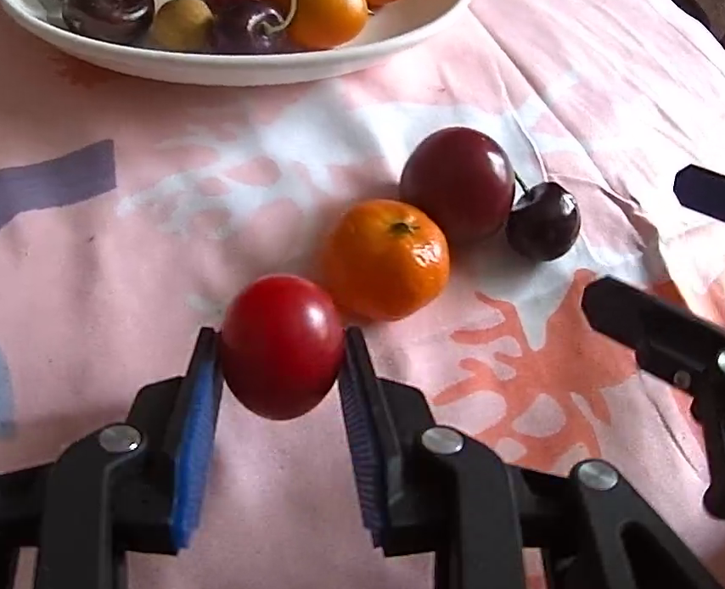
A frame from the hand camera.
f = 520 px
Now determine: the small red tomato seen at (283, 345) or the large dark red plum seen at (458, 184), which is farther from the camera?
the large dark red plum
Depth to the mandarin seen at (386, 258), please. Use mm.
about 147 mm
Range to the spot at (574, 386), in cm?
about 17.1 cm
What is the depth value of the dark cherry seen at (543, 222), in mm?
about 176 mm
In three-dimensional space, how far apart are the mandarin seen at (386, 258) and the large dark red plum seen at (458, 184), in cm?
about 3.8 cm
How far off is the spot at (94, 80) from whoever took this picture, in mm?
about 182 mm
